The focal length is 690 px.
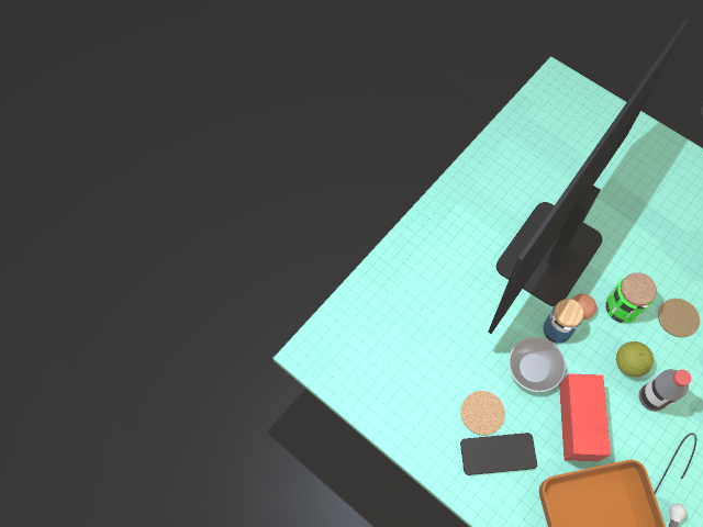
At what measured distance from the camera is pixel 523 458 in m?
1.363

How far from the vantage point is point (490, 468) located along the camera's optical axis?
1359mm

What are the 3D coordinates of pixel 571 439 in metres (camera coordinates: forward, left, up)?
(1.308, -0.423, -0.338)

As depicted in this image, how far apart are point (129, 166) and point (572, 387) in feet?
6.464

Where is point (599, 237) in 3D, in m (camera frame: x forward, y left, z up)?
(1.547, -0.564, 0.059)

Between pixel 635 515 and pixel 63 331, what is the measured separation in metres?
1.925

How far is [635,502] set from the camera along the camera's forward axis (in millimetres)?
1321

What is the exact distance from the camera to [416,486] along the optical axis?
2.165 meters

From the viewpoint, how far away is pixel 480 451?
4.504ft

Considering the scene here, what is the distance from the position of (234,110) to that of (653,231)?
1770mm

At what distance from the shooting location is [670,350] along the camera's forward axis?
4.730ft

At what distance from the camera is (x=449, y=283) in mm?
1531

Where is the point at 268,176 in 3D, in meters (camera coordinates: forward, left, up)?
(2.654, 0.313, 0.332)

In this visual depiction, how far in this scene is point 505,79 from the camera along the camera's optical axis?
9.135ft

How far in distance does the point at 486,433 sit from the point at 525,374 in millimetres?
150

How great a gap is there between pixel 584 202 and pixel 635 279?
23.0cm

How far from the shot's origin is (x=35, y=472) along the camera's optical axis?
2.253 meters

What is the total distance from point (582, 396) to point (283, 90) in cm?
190.9
